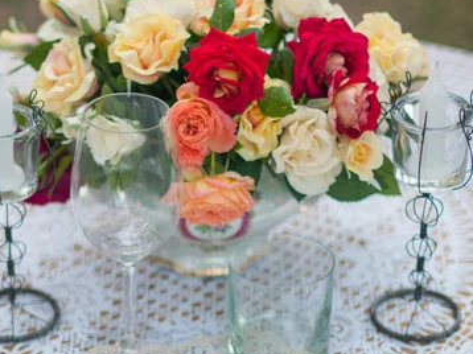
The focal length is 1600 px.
Please tell me the depth of the flower bouquet as seen from the camera. Roughly 1.43 m.
